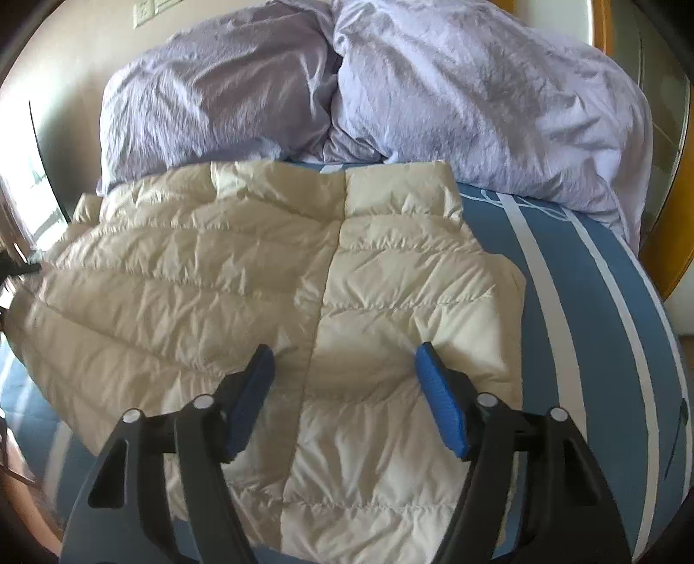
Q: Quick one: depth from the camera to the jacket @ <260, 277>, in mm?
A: Around 148 mm.
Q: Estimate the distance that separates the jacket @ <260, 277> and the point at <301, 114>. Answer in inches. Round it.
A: Around 12 in.
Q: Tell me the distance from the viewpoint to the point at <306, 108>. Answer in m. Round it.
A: Around 0.34 m.
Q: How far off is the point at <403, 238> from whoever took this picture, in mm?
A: Around 159 mm.
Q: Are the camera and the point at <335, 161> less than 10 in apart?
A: No.
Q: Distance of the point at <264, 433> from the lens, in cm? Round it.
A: Around 10 cm.
